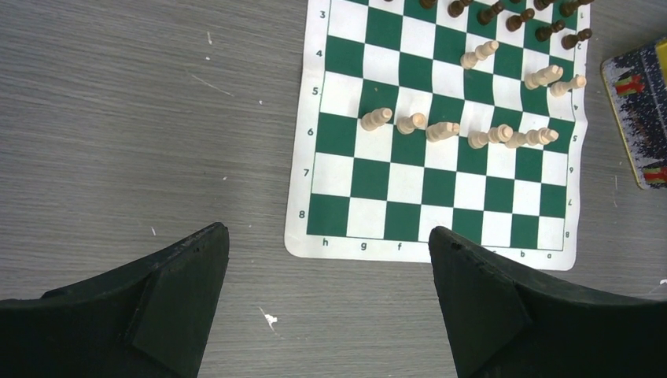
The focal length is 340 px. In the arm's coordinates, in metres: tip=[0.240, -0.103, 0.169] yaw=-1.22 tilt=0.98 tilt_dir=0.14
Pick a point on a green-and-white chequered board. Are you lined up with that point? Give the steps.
Green-and-white chequered board: pixel (383, 185)
Going straight down, the gripper lands at: (278, 224)
Gap right in the image ≈ 0.098 m
Gap up in the image ≈ 0.035 m
Image right, in the arm's axes = (cos(yaw), sin(yaw)) = (cos(-1.22), sin(-1.22)) = (0.344, -0.939)
Image up, in the arm's axes = (-sin(yaw), cos(yaw)) = (0.939, 0.344)
Move = gap right × image right + gap up × image up = 0.098 × (0.344, -0.939) + 0.035 × (0.939, 0.344) = (0.067, -0.080) m
Target = tip + move = (0.240, -0.103) + (0.067, -0.080) = (0.307, -0.183) m
Distance to move = √(0.067² + (-0.080)²) = 0.104 m
Lined up (within 0.02 m)? 0.104 ≥ 0.02, so no
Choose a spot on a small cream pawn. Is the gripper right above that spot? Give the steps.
Small cream pawn: pixel (413, 122)
Going straight down, the gripper lands at: (278, 224)
Gap right in the image ≈ 0.112 m
Gap up in the image ≈ 0.089 m
Image right, in the arm's axes = (cos(yaw), sin(yaw)) = (cos(-1.22), sin(-1.22)) = (0.344, -0.939)
Image up, in the arm's axes = (-sin(yaw), cos(yaw)) = (0.939, 0.344)
Move = gap right × image right + gap up × image up = 0.112 × (0.344, -0.939) + 0.089 × (0.939, 0.344) = (0.122, -0.075) m
Target = tip + move = (0.240, -0.103) + (0.122, -0.075) = (0.362, -0.178) m
Distance to move = √(0.122² + (-0.075)²) = 0.143 m
Lined up (within 0.02 m)? 0.143 ≥ 0.02, so no
